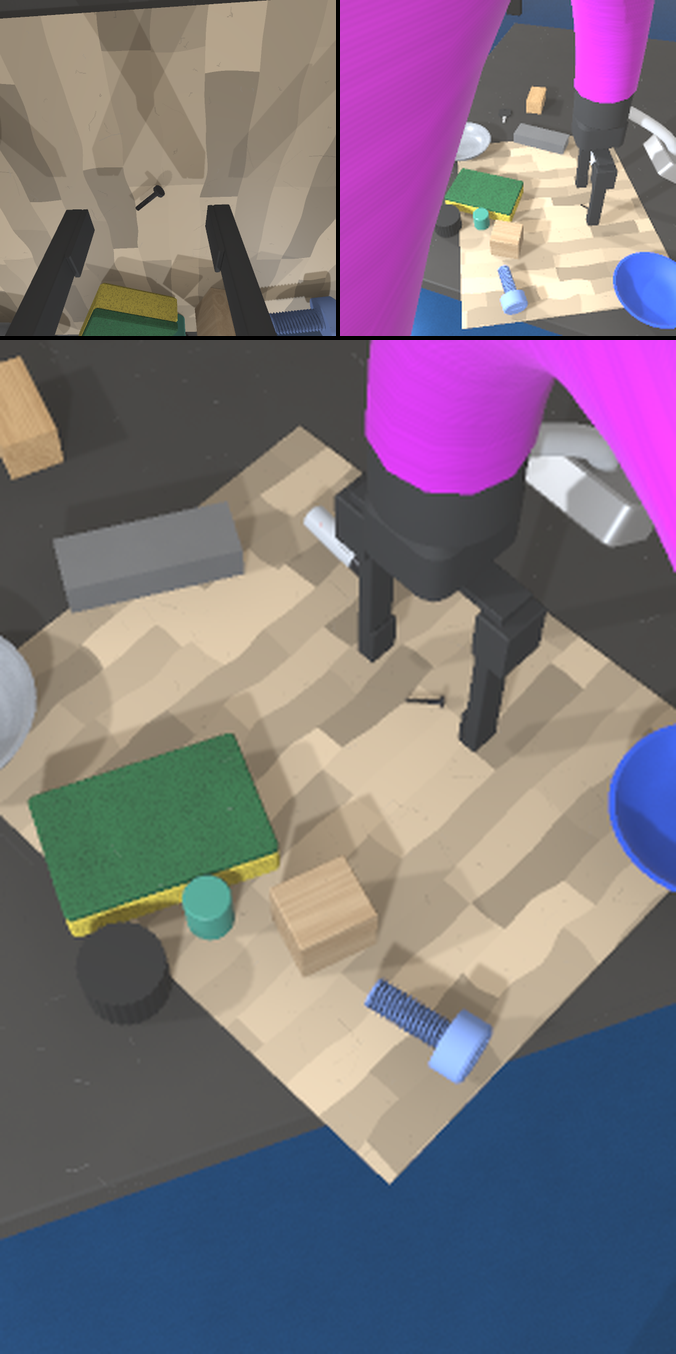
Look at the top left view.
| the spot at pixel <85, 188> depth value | 12.2 centimetres |
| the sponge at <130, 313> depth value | 16.6 centimetres |
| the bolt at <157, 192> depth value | 11.5 centimetres |
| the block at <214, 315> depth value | 16.4 centimetres |
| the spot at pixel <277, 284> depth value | 17.9 centimetres |
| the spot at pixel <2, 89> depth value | 9.3 centimetres |
